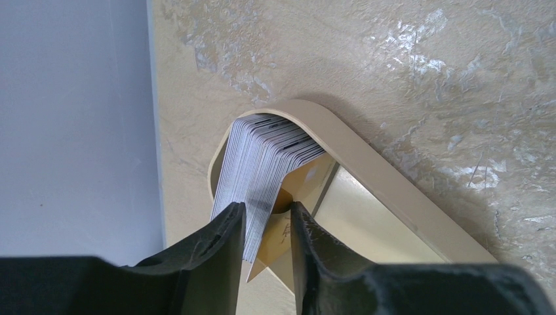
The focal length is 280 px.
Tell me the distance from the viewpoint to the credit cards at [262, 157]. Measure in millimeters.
around 135 mm

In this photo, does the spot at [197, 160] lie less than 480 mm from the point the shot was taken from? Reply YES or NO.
YES

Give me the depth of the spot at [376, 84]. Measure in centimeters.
around 15.4 cm

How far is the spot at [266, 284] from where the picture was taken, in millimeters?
around 272 mm

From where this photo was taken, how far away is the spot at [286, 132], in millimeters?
around 145 mm

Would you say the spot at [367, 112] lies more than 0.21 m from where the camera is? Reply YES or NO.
NO

